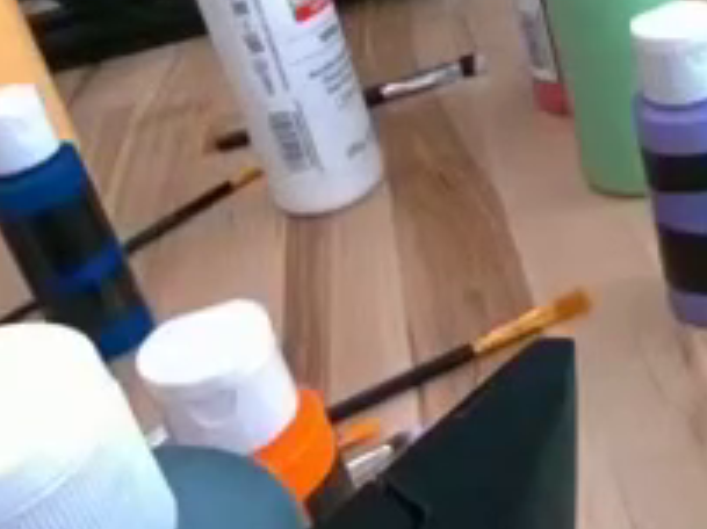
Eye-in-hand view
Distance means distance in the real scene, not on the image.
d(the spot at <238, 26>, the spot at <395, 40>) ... 0.208 m
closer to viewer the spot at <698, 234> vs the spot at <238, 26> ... the spot at <698, 234>
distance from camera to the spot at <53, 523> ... 0.110 m
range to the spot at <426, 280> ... 0.416 m
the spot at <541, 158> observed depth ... 0.471 m
